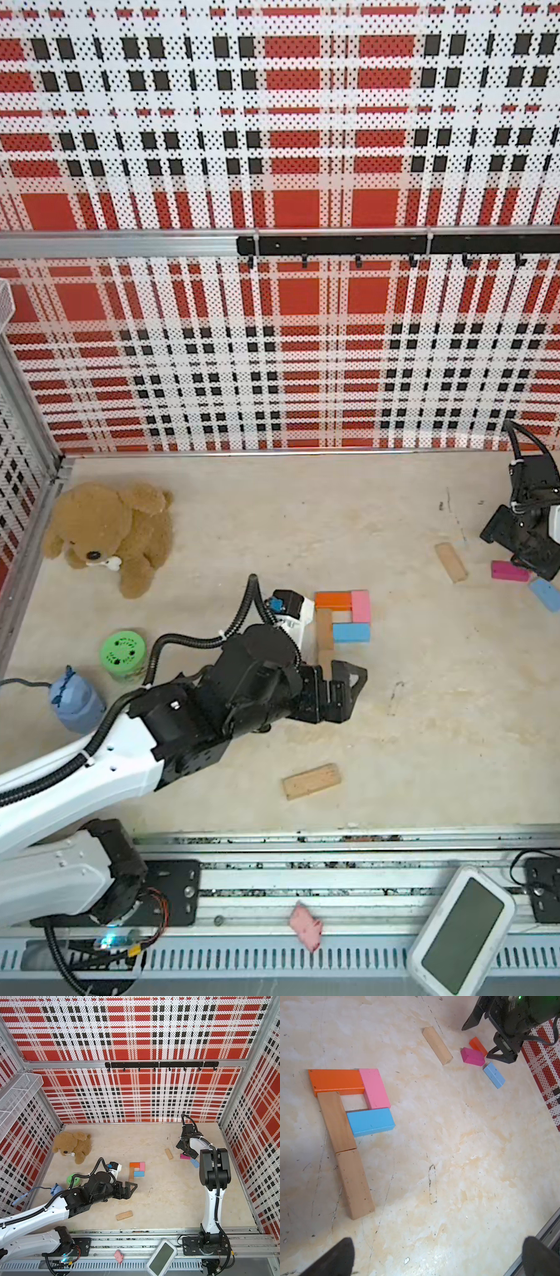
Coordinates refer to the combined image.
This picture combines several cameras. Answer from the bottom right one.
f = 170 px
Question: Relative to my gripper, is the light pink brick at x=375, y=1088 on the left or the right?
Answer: Left, I think.

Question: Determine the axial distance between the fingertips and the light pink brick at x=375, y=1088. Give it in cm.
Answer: About 20.0 centimetres.

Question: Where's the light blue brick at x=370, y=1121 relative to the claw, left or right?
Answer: From what I can see, left.

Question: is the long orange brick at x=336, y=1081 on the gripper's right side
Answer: Nope

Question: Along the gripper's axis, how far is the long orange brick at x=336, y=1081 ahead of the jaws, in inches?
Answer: Something like 7.0 inches.

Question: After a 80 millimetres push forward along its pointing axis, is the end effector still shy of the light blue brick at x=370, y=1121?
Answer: Yep

